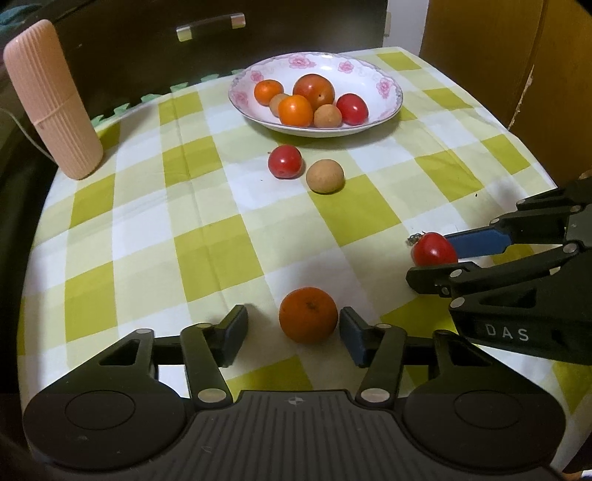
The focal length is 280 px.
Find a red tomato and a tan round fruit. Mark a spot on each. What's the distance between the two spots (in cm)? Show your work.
Red tomato: pixel (285, 161), depth ≈ 21.5 cm
Tan round fruit: pixel (325, 175), depth ≈ 20.6 cm
Offset across the image ≈ 3.4 cm
Depth offset = 21.5 - 20.6 = 0.9 cm
Straight-line distance = √(offset across the image² + depth offset²) = √(3.4² + 0.9²) = 3.5 cm
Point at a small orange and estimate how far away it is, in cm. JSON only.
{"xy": [308, 315], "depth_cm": 13.9}
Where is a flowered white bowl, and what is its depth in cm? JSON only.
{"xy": [384, 83], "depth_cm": 26.6}
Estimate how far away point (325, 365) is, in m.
0.154
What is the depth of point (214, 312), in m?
0.171
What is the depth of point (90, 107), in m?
0.287
